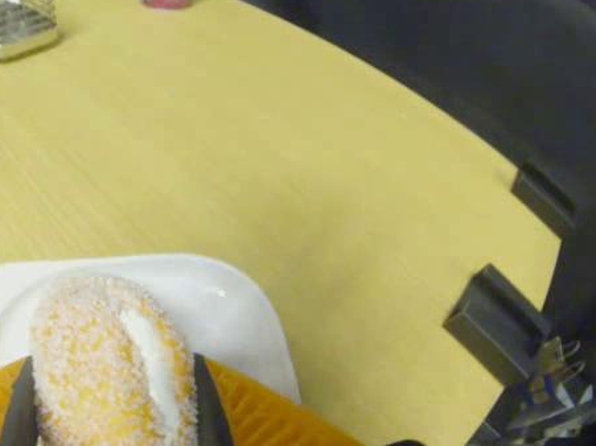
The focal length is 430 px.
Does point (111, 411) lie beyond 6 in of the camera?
No
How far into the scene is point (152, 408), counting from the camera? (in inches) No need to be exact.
Around 4 in
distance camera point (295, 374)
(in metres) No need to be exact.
Around 0.19 m
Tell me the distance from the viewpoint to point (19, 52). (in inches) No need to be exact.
Around 12 in
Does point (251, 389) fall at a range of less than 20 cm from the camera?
Yes
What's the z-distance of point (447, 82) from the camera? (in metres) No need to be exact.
Around 0.71 m
